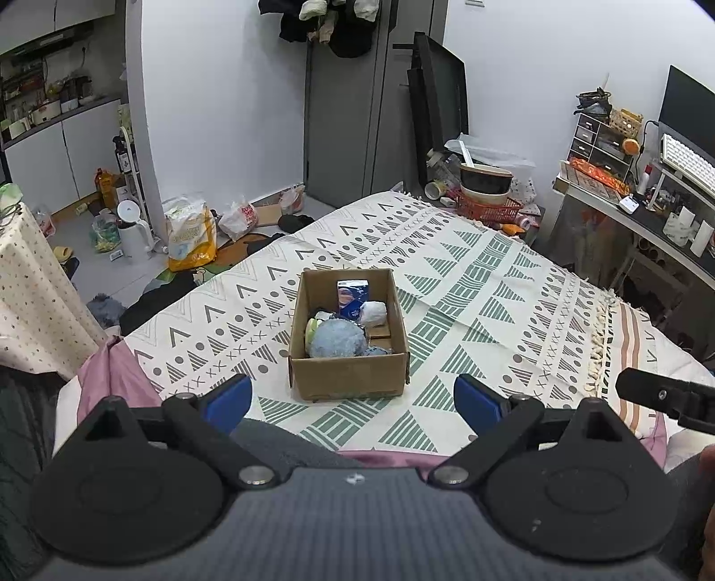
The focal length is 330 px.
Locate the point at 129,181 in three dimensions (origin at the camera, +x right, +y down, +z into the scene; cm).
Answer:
(-117.2, -61.3, 137.1)

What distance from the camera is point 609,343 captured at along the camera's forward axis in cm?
56.3

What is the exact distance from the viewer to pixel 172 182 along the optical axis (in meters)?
1.254

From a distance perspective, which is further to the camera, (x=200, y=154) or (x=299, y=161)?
(x=299, y=161)

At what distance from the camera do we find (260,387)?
48.1 centimetres

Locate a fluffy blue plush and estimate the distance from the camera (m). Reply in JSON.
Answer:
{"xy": [338, 339], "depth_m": 0.438}

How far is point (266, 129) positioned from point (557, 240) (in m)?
1.462

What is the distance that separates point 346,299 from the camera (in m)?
0.560

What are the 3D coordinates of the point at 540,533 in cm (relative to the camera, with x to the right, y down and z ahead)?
(3.1, 3.9, 3.9)

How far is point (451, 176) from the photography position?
40.28 inches

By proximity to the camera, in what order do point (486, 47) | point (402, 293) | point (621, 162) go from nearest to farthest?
point (402, 293) < point (621, 162) < point (486, 47)

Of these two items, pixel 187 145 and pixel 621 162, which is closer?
pixel 621 162

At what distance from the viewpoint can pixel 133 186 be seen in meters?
1.371

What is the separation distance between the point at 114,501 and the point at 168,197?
5.040ft

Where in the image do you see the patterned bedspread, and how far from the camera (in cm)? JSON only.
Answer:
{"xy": [469, 286], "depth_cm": 67.5}

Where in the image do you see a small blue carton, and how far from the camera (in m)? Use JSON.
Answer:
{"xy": [352, 296], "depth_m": 0.557}

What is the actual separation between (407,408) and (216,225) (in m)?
1.382

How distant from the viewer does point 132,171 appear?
4.221 feet

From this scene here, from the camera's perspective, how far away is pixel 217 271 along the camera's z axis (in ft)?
4.424

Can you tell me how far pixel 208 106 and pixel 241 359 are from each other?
1255mm
